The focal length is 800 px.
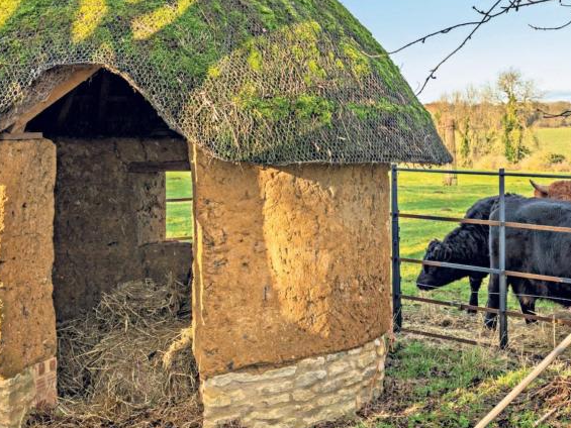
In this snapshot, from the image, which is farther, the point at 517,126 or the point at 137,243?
the point at 517,126

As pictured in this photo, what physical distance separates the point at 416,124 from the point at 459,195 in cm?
1942

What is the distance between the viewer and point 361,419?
6419 mm

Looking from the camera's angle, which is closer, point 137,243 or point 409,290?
point 137,243

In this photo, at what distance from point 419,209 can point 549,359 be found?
18.1 meters

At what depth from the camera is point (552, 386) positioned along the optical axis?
256 inches

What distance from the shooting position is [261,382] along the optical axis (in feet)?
20.2

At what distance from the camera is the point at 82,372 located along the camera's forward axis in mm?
7344

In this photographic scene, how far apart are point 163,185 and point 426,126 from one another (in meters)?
3.50

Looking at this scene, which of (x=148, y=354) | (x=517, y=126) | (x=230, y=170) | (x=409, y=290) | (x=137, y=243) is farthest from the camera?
(x=517, y=126)

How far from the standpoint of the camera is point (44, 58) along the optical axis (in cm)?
600

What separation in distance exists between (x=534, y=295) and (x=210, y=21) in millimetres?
5014

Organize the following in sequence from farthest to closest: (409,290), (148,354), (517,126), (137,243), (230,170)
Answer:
(517,126) > (409,290) > (137,243) > (148,354) > (230,170)

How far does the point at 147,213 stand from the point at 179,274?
0.75m

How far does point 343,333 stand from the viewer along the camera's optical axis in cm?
640

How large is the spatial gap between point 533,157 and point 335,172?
89.9 ft

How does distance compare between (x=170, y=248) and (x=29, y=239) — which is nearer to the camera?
(x=29, y=239)

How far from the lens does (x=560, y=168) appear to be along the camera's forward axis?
2878cm

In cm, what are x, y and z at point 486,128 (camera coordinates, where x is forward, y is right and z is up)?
(3282, 849, 360)

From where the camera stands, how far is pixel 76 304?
8.61 m

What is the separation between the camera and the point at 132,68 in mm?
5898

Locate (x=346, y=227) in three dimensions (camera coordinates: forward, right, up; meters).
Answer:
(6.29, 0.48, -0.11)

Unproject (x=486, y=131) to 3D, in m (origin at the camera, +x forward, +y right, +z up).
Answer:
(32.52, 8.41, 3.44)
